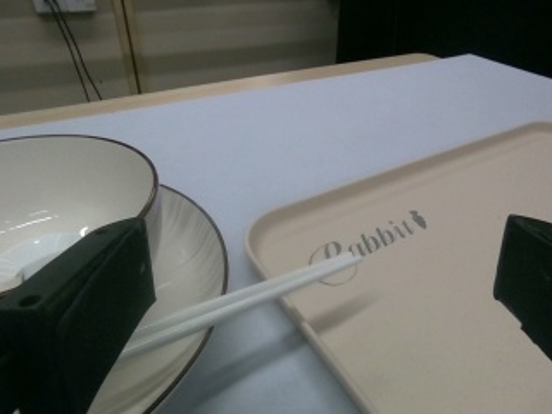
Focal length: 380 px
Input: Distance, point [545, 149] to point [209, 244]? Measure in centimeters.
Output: Approximately 34.9 cm
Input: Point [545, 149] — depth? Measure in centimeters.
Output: Approximately 35.9 cm
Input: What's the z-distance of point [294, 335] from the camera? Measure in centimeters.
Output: Approximately 18.8 cm
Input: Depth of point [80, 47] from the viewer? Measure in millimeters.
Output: Approximately 1266 mm
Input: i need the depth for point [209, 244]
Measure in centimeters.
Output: Approximately 20.2 cm
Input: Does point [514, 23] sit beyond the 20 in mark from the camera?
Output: Yes
